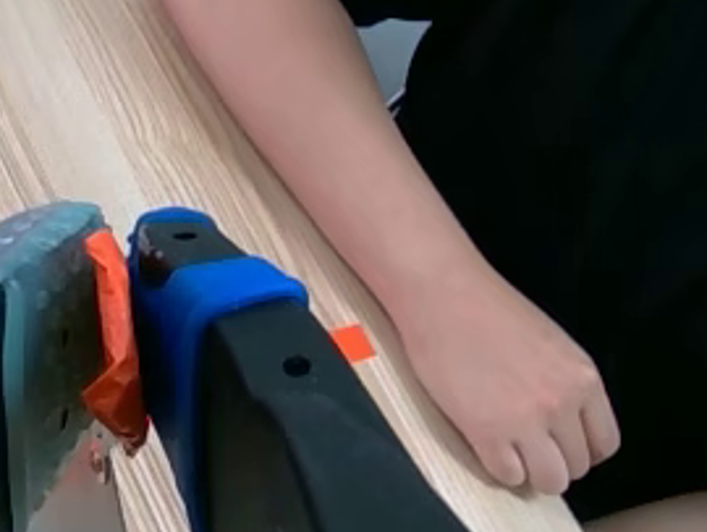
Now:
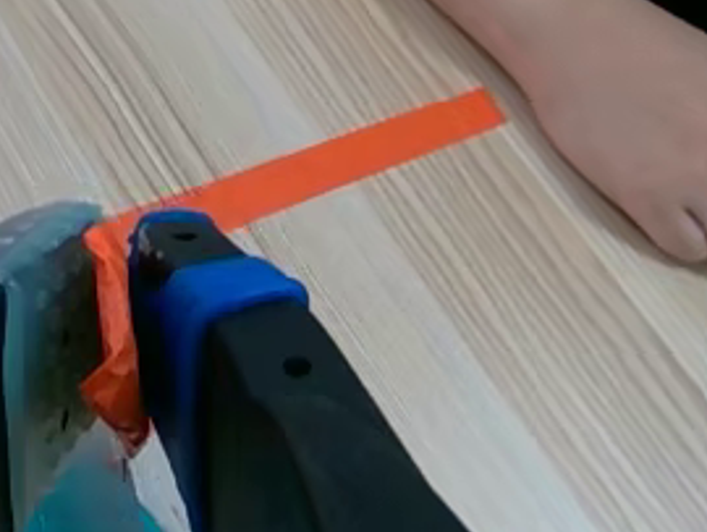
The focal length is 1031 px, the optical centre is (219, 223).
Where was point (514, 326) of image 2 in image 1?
hidden
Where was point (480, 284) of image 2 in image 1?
hidden
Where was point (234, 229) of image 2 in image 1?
hidden
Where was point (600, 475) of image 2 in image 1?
out of view
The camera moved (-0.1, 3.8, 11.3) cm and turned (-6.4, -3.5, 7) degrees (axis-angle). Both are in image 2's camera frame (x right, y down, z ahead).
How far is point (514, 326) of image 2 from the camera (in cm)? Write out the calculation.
In image 1: hidden, so can't triangulate
Depth by eye ~ 37.2 cm
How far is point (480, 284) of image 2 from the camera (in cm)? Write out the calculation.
In image 1: hidden, so can't triangulate
Depth by eye ~ 37.8 cm
